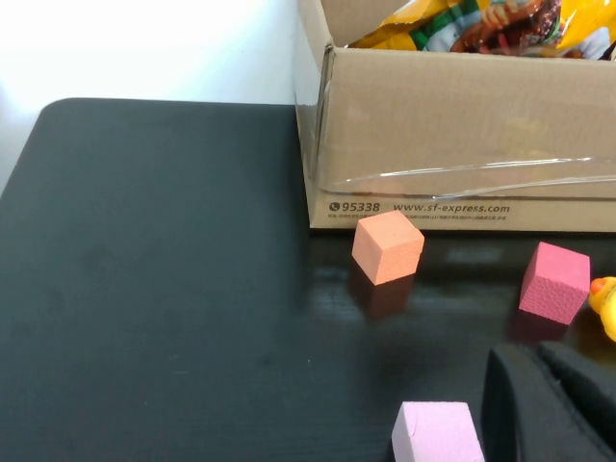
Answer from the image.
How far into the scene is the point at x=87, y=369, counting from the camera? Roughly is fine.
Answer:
Somewhere near 35 centimeters.
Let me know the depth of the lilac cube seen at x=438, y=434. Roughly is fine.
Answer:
Roughly 30 centimeters from the viewpoint.
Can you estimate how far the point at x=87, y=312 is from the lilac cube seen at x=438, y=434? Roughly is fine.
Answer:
Around 24 centimeters.
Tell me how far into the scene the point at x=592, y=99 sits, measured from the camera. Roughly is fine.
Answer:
40 centimeters or so.
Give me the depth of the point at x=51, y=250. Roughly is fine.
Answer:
I'd estimate 43 centimeters.
